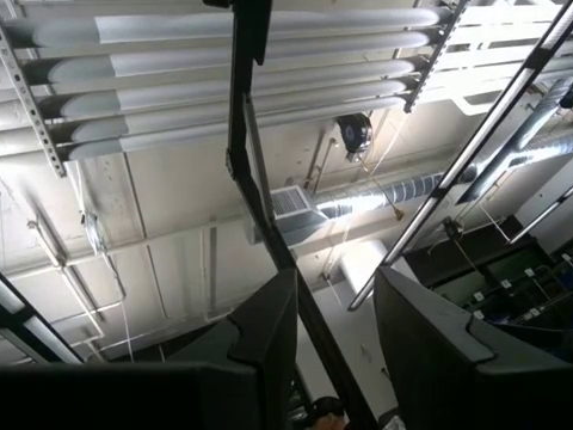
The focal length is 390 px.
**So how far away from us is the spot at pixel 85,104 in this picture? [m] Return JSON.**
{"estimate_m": 1.743}

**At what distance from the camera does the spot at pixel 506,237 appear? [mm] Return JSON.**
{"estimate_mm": 6272}

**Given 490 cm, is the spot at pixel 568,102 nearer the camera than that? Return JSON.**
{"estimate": true}

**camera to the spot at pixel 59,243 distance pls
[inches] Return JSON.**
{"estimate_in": 119.7}

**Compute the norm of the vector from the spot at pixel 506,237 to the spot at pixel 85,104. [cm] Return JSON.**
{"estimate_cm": 649.9}

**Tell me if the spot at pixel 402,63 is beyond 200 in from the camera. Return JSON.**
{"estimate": false}

